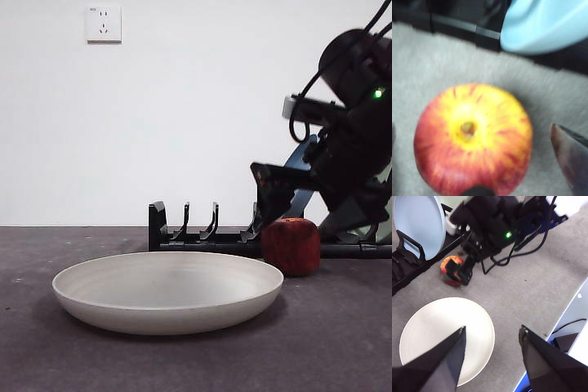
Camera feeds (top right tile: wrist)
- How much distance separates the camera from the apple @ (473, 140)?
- 0.117 m.
